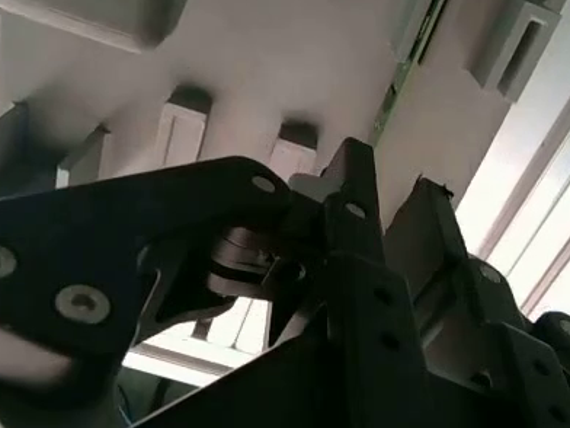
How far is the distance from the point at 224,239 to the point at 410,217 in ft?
0.196

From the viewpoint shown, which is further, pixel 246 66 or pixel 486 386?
pixel 246 66

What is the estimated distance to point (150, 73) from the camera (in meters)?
0.244

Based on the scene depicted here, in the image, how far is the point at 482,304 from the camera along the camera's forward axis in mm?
109

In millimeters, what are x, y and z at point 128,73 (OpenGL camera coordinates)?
(-63, 58, -244)

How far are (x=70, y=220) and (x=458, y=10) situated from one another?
7.21 inches

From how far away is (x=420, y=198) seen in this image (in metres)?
0.149

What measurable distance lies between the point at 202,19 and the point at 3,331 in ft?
0.605

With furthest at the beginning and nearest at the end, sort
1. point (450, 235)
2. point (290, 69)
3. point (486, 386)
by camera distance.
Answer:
point (290, 69) > point (450, 235) > point (486, 386)

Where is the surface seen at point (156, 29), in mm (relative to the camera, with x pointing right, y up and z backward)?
(-21, 31, -99)

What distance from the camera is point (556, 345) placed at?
111mm

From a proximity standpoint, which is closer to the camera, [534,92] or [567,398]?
[567,398]

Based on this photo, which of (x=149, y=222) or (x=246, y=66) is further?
(x=246, y=66)

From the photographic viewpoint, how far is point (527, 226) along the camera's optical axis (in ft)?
0.899

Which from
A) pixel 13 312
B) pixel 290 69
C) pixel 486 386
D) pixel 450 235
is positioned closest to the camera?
pixel 13 312

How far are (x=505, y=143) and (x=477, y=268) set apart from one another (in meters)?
0.150

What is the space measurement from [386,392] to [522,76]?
17.4 centimetres

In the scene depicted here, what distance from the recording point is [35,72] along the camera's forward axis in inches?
9.76

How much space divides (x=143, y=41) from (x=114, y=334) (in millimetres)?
51

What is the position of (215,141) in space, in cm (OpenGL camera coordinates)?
(-2.9, 3.1, -25.6)

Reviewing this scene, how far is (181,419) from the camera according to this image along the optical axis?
0.069 m

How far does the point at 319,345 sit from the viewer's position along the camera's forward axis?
8.7cm

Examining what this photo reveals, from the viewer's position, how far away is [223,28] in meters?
0.231
